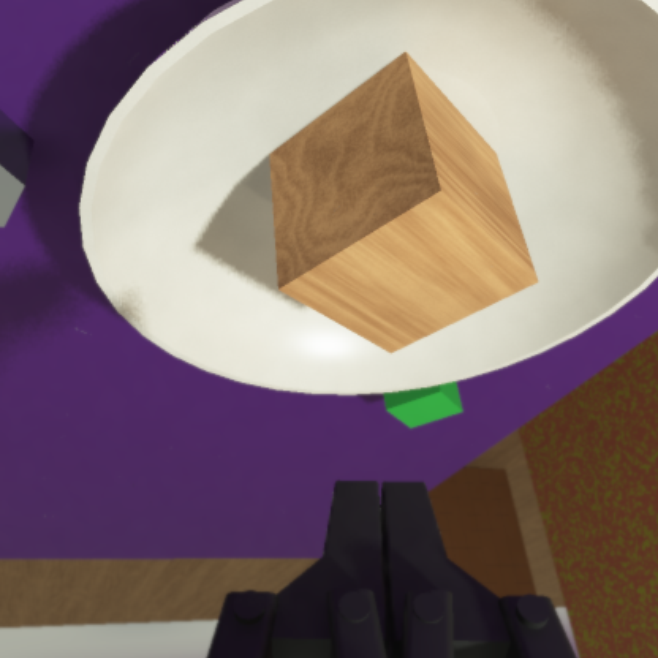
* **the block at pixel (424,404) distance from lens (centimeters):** 34.2
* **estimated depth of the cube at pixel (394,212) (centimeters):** 17.5
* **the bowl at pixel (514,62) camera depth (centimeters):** 20.3
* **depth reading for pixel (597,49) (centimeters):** 18.7
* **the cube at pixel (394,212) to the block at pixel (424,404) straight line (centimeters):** 18.4
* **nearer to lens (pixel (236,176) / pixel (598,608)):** pixel (236,176)
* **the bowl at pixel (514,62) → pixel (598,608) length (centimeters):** 73.7
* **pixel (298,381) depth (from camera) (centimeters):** 28.5
